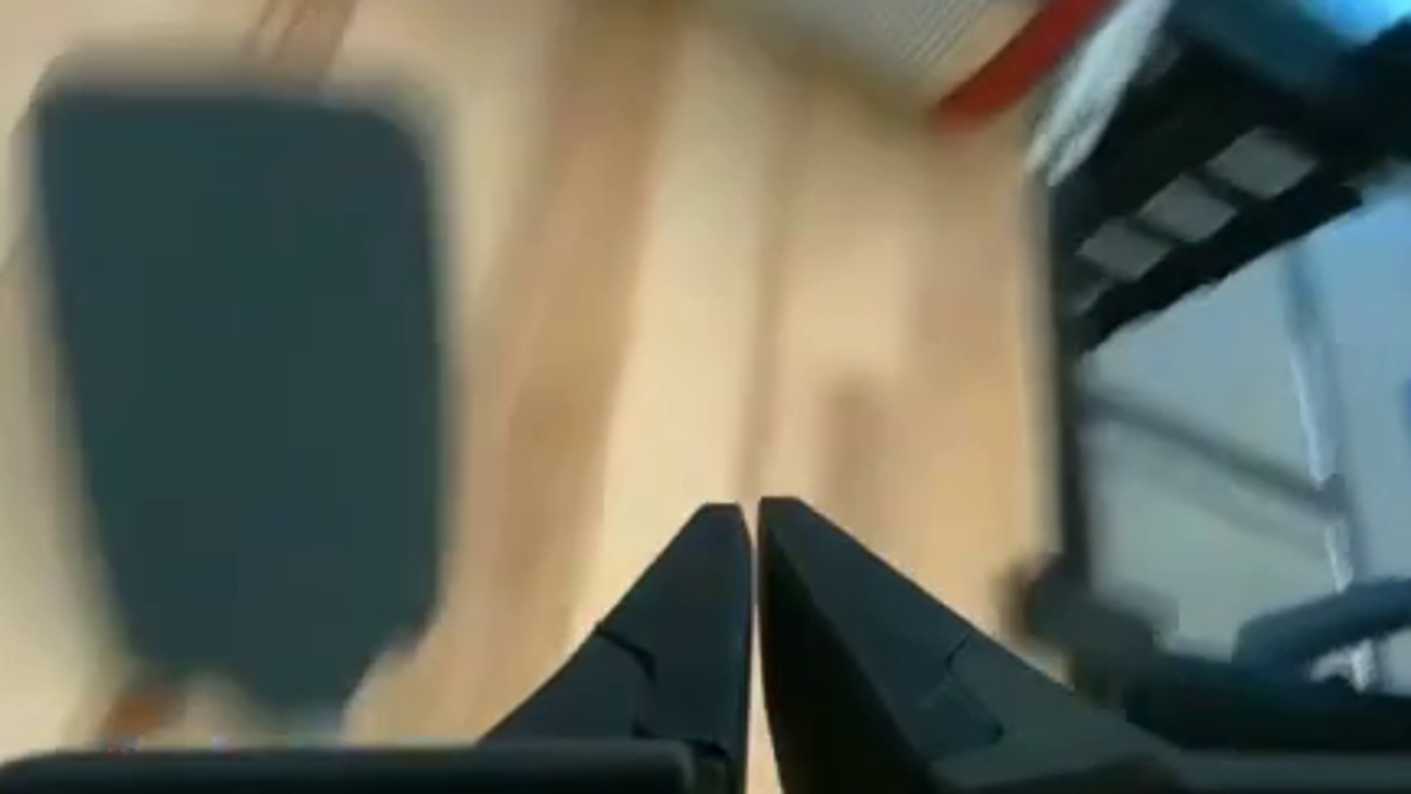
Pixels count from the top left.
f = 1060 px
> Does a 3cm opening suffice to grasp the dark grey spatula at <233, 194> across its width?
no
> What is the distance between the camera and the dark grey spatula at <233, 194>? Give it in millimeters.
198mm
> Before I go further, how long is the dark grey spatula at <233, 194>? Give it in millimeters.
116mm
